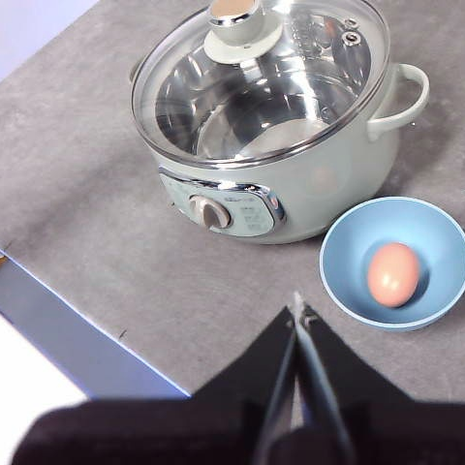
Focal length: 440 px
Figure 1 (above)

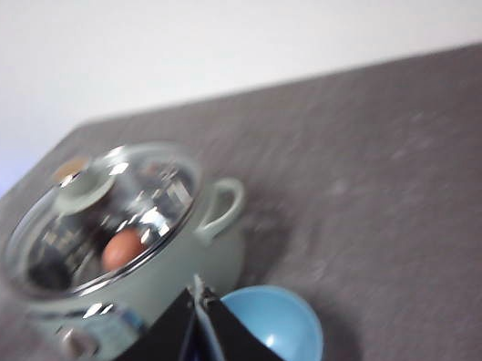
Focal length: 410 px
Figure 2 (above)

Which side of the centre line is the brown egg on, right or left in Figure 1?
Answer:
Right.
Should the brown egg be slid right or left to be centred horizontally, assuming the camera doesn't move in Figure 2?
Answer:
Right.
